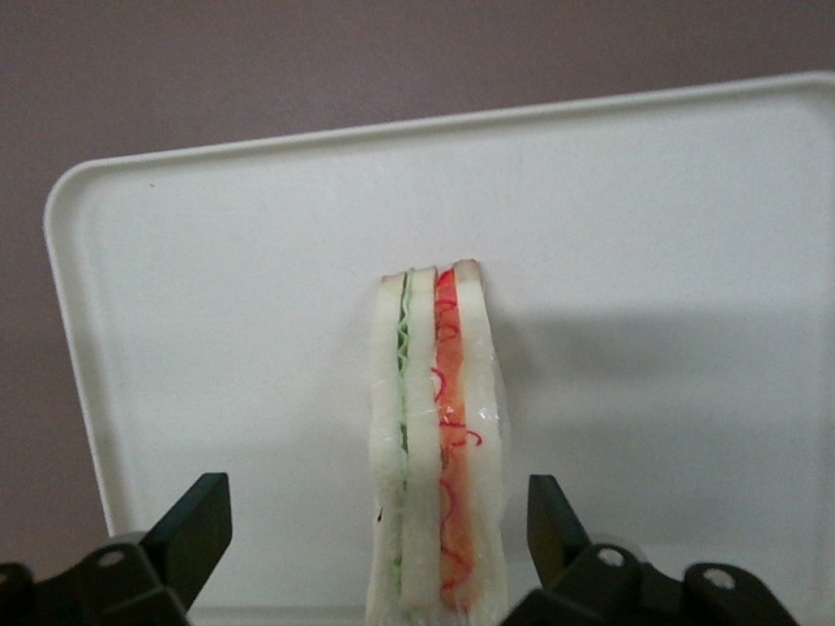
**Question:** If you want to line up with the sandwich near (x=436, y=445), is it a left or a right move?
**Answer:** Right.

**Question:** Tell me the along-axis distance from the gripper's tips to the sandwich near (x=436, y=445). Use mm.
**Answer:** Approx. 22 mm.

